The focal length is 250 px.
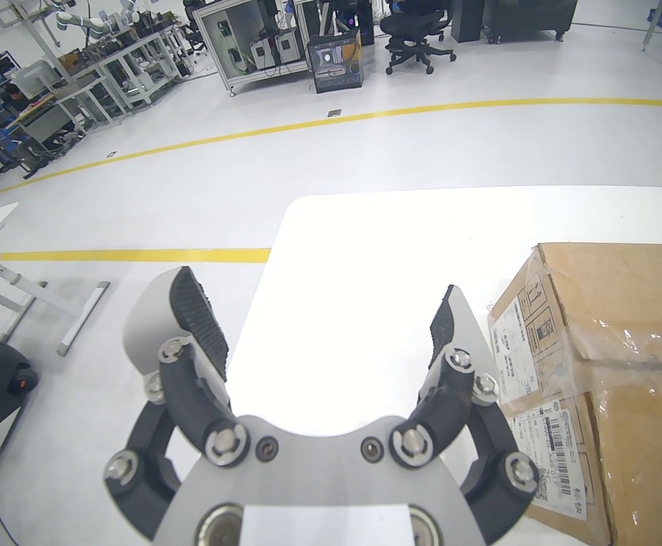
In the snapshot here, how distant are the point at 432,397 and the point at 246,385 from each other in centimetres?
36.9

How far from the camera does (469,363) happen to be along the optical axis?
79 millimetres

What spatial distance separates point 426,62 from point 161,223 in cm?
279.6

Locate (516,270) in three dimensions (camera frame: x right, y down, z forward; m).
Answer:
(0.319, -0.009, 0.393)

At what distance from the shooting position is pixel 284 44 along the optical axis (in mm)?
2562

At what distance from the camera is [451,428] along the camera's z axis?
0.064 metres

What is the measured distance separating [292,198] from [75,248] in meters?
1.772

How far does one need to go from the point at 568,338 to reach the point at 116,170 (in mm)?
3469

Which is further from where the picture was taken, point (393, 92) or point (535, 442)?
point (393, 92)

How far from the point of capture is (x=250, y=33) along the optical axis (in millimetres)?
2649

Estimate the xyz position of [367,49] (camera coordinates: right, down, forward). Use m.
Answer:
(0.597, -2.909, 3.033)

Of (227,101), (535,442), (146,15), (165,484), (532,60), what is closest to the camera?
(165,484)

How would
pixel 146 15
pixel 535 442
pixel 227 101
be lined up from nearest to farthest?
pixel 535 442, pixel 227 101, pixel 146 15

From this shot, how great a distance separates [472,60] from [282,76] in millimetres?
2136

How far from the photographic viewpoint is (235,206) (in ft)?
5.518

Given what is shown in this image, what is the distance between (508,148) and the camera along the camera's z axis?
58.46 inches

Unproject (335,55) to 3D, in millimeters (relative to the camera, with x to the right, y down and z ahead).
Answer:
(131, -2102, 2255)

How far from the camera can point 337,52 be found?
223.9 cm

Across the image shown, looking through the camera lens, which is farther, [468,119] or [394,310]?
[468,119]

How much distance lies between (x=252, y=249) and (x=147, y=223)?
1003mm

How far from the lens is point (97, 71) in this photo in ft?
10.236

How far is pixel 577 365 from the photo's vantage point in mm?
172
